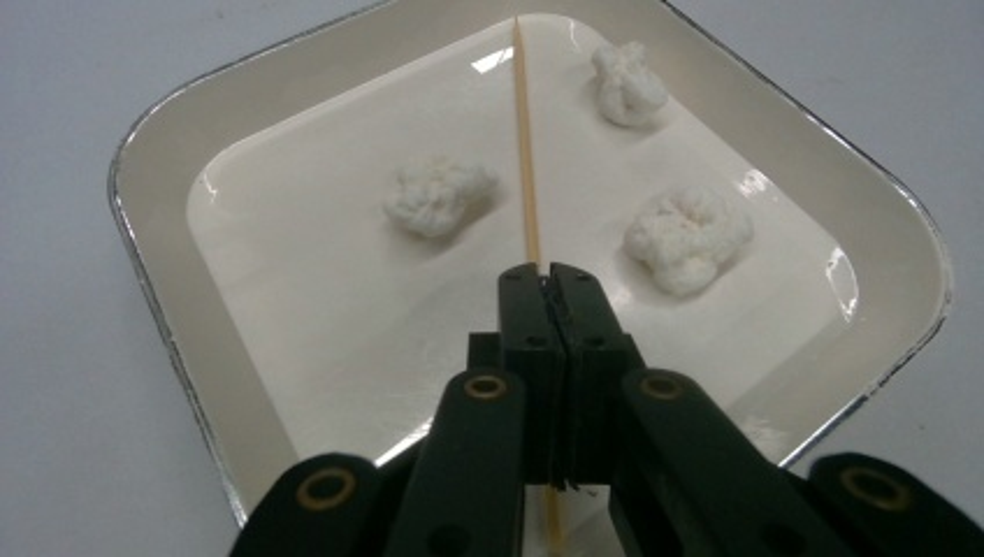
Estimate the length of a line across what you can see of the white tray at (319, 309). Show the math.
Real span ≈ 16.8 cm
Edge pixels: (143, 276), (912, 198)
Span in pixels = sqrt((912 - 143)^2 + (276 - 198)^2) = 773 px
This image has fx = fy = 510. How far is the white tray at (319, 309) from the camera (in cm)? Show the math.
Depth = focal length * real span / span in pixels = 510 * 16.8 / 773 = 11.1 cm
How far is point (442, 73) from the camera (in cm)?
15.3
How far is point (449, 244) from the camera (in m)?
0.13
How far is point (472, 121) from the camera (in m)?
0.14
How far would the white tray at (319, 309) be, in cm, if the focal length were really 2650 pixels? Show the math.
Depth = focal length * real span / span in pixels = 2650 * 16.8 / 773 = 57.6 cm
